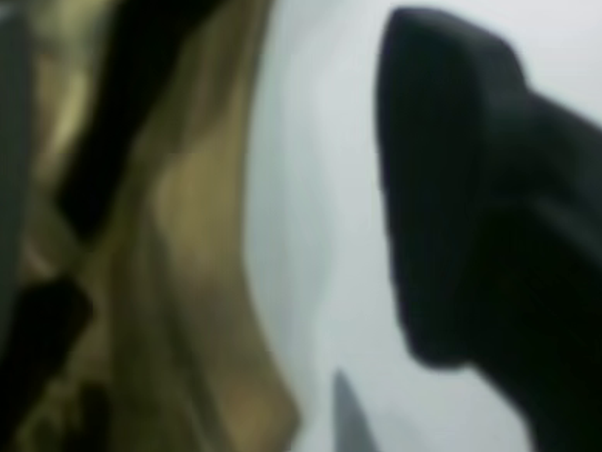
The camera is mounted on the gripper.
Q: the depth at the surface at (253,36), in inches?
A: Estimated at 7.6 inches.
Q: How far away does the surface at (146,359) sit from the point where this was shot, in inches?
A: Depth: 7.2 inches.
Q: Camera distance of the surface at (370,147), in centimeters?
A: 19.3 centimeters from the camera.
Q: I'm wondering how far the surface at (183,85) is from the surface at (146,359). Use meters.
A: It comes to 0.061 meters.
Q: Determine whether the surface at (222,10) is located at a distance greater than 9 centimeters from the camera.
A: yes
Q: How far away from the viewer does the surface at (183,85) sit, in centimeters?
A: Around 19.0 centimeters.
